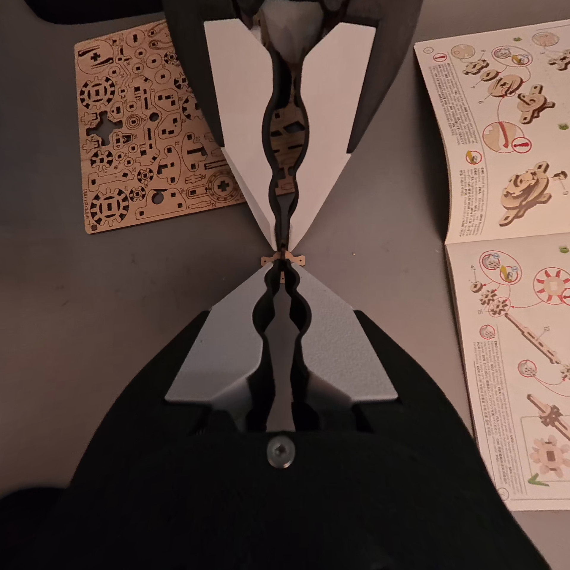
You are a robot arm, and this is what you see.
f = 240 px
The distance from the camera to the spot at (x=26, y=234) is 183 millimetres.
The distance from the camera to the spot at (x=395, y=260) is 155 millimetres.
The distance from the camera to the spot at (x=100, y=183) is 179 millimetres.
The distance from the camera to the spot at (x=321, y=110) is 100 millimetres.
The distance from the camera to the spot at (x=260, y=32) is 100 millimetres.
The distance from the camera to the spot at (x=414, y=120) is 165 millimetres.
